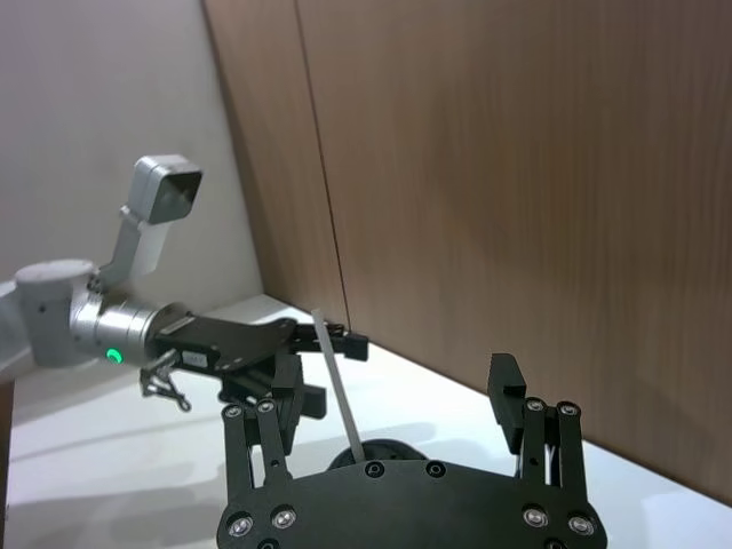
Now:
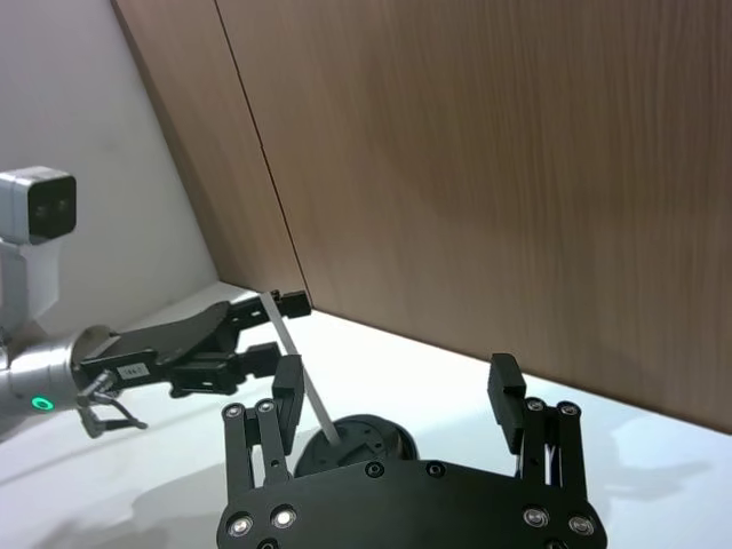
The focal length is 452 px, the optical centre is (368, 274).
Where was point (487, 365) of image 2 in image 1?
hidden
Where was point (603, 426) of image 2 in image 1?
[632, 491]
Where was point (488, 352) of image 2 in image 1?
hidden
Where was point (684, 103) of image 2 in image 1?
out of view
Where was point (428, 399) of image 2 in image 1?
[454, 436]
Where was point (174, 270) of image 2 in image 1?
[223, 275]
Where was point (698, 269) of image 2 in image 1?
out of view
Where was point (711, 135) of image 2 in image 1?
out of view
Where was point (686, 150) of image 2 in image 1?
out of view
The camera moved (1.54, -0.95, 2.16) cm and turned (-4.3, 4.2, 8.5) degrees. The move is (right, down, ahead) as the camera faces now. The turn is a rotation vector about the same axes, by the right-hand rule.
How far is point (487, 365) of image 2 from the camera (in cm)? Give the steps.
In image 1: hidden, so can't triangulate
Depth ≈ 54.0 cm
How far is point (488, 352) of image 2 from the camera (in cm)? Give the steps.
In image 1: hidden, so can't triangulate
Depth ≈ 53.8 cm
